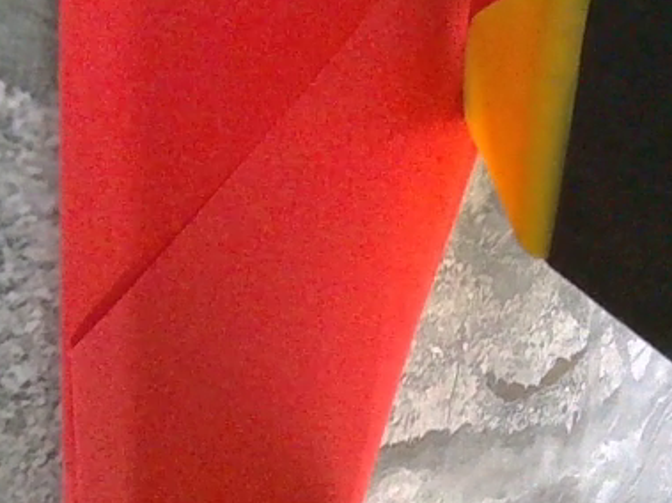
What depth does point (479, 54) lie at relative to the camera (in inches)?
3.94

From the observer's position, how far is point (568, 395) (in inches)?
6.13

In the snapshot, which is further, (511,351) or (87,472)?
(511,351)

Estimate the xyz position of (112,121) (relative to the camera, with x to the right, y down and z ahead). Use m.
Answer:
(-0.023, -0.013, 0.072)

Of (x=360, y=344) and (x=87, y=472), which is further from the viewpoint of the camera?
(x=360, y=344)

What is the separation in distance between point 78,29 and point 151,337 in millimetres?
32

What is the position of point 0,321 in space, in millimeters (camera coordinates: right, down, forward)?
(-33, 7, 68)

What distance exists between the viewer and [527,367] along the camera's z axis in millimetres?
141

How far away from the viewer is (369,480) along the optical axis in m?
0.110

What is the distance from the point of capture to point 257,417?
89 mm

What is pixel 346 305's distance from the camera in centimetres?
9.7

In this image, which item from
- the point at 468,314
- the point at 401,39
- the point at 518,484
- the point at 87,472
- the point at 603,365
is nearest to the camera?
the point at 87,472

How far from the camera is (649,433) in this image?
0.644ft

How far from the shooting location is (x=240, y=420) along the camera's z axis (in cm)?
8.7

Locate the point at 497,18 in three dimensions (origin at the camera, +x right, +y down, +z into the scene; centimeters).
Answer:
(2.1, -3.0, 9.2)

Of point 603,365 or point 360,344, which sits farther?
point 603,365

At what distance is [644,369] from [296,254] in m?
0.135

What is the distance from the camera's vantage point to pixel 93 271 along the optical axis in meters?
0.073

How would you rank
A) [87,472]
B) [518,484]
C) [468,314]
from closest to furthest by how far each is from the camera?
[87,472], [468,314], [518,484]

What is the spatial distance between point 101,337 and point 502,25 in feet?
0.202

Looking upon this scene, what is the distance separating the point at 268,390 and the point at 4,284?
0.035 m
